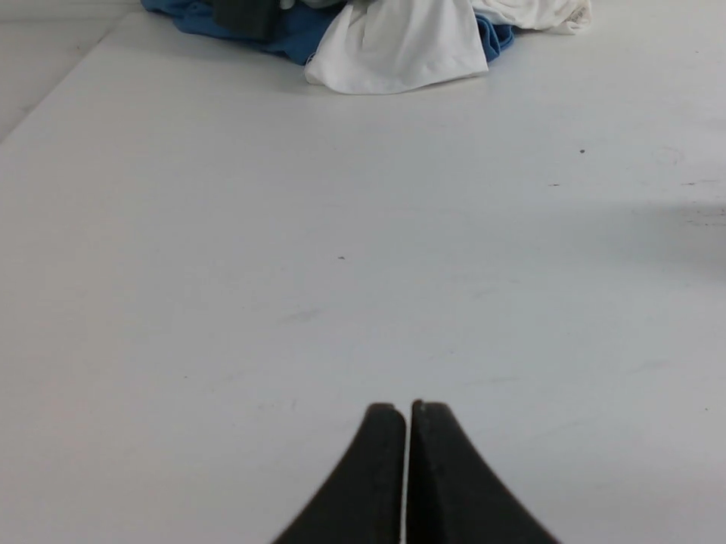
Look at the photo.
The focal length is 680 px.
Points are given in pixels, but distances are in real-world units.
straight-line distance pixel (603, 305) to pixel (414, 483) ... 10 in
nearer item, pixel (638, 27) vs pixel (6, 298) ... Pixel (6, 298)
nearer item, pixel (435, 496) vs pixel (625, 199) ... Pixel (435, 496)
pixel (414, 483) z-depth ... 4 in
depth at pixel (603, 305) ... 13 in
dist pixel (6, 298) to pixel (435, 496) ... 14 in
